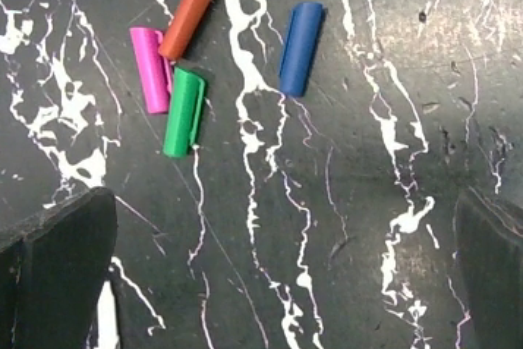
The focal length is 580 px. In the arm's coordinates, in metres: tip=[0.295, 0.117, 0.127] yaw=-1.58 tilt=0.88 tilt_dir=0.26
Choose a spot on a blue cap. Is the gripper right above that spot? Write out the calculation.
Blue cap: at (306, 18)
Where the gripper would land: (366, 160)
Offset right in the picture ~ -0.025 m
Offset up in the picture ~ 0.063 m
Picture right, in the arm's axes = (cos(yaw), sin(yaw)) = (cos(-1.58), sin(-1.58)) = (-0.009, -1.000)
Picture up, in the arm's axes = (-sin(yaw), cos(yaw)) = (1.000, -0.009)
Move = offset right * picture right + offset up * picture up = -0.025 * (-0.009, -1.000) + 0.063 * (1.000, -0.009) = (0.063, 0.024) m
Goal = tip + move = (0.295, 0.117) + (0.063, 0.024) = (0.358, 0.141) m
Distance to move = sqrt(0.063**2 + 0.024**2) = 0.067 m
Lined up (within 0.02 m)? 0.067 >= 0.02, so no
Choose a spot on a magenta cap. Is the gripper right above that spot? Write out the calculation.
Magenta cap: at (154, 65)
Where the gripper would land: (366, 160)
Offset right in the picture ~ -0.099 m
Offset up in the picture ~ 0.043 m
Picture right, in the arm's axes = (cos(yaw), sin(yaw)) = (cos(-1.58), sin(-1.58)) = (-0.009, -1.000)
Picture up, in the arm's axes = (-sin(yaw), cos(yaw)) = (1.000, -0.009)
Move = offset right * picture right + offset up * picture up = -0.099 * (-0.009, -1.000) + 0.043 * (1.000, -0.009) = (0.044, 0.099) m
Goal = tip + move = (0.295, 0.117) + (0.044, 0.099) = (0.339, 0.216) m
Distance to move = sqrt(0.044**2 + 0.099**2) = 0.108 m
Lined up (within 0.02 m)? 0.108 >= 0.02, so no
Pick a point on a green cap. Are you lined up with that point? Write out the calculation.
Green cap: at (186, 106)
Where the gripper would land: (366, 160)
Offset right in the picture ~ -0.083 m
Offset up in the picture ~ 0.024 m
Picture right, in the arm's axes = (cos(yaw), sin(yaw)) = (cos(-1.58), sin(-1.58)) = (-0.009, -1.000)
Picture up, in the arm's axes = (-sin(yaw), cos(yaw)) = (1.000, -0.009)
Move = offset right * picture right + offset up * picture up = -0.083 * (-0.009, -1.000) + 0.024 * (1.000, -0.009) = (0.025, 0.083) m
Goal = tip + move = (0.295, 0.117) + (0.025, 0.083) = (0.320, 0.200) m
Distance to move = sqrt(0.025**2 + 0.083**2) = 0.087 m
Lined up (within 0.02 m)? 0.087 >= 0.02, so no
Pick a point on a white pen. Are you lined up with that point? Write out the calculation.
White pen: at (107, 336)
Where the gripper would land: (366, 160)
Offset right in the picture ~ -0.131 m
Offset up in the picture ~ -0.092 m
Picture right, in the arm's axes = (cos(yaw), sin(yaw)) = (cos(-1.58), sin(-1.58)) = (-0.009, -1.000)
Picture up, in the arm's axes = (-sin(yaw), cos(yaw)) = (1.000, -0.009)
Move = offset right * picture right + offset up * picture up = -0.131 * (-0.009, -1.000) + (-0.092) * (1.000, -0.009) = (-0.091, 0.132) m
Goal = tip + move = (0.295, 0.117) + (-0.091, 0.132) = (0.204, 0.249) m
Distance to move = sqrt((-0.091)**2 + 0.132**2) = 0.160 m
Lined up (within 0.02 m)? 0.160 >= 0.02, so no
